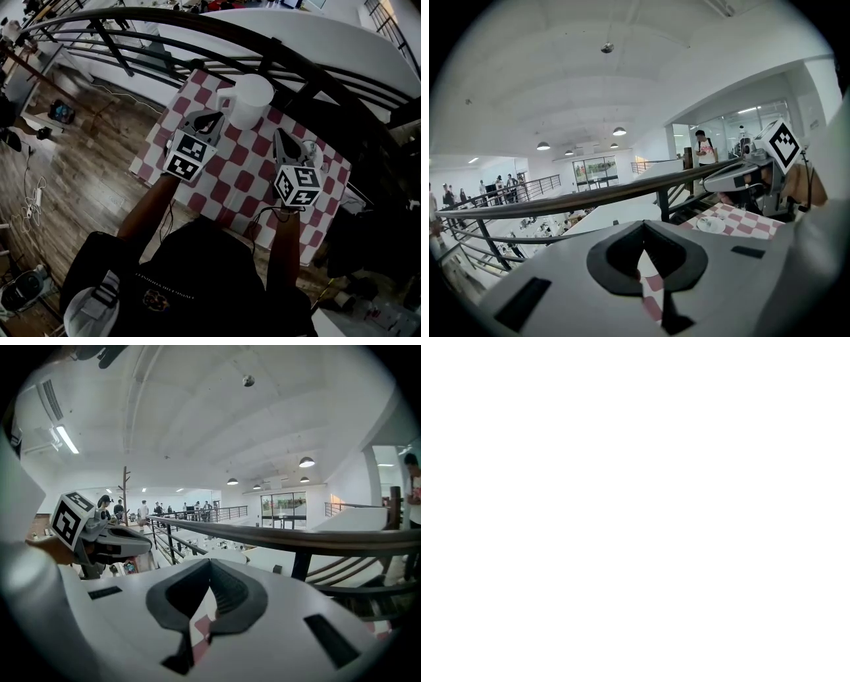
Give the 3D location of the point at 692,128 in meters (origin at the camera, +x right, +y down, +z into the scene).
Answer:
(2.226, -1.796, 3.831)

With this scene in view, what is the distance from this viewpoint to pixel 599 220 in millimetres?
1862

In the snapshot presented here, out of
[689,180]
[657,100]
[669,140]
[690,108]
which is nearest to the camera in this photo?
[689,180]

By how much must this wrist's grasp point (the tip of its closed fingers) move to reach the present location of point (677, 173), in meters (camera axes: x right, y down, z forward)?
(0.208, -0.034, 0.458)

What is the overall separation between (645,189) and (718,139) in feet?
13.651

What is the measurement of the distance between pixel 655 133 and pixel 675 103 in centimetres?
167.7

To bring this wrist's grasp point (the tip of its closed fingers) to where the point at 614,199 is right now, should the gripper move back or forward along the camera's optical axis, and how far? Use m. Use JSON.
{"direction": "forward", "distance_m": 0.339}

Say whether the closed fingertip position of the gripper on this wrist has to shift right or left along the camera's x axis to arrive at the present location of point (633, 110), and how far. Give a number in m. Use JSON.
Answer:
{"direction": "left", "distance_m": 0.347}

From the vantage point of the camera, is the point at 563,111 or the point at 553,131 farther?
the point at 553,131

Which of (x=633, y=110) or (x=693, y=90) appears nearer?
(x=693, y=90)

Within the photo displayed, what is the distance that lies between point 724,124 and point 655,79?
283.7 cm

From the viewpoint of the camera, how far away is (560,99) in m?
2.332

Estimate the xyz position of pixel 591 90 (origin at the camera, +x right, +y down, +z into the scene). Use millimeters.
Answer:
(-1569, -2496, 2449)

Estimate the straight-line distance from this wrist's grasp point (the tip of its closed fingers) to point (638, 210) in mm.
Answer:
230

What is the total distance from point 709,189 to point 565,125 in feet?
18.430

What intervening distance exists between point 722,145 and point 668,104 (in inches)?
100.46

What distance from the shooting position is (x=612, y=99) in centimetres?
304.8

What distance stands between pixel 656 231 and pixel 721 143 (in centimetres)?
437.9

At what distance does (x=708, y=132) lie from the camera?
11.326ft

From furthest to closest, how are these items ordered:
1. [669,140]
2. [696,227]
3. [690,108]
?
[669,140] > [690,108] > [696,227]

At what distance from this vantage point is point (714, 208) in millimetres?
580

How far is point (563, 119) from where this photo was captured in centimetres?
327.3

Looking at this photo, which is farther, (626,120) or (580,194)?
(626,120)

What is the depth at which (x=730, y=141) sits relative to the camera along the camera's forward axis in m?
2.774

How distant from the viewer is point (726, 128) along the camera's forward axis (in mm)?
2776

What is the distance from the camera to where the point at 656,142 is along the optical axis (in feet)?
12.990

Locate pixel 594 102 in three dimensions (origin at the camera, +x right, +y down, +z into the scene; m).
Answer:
(-1.681, -2.459, 2.993)
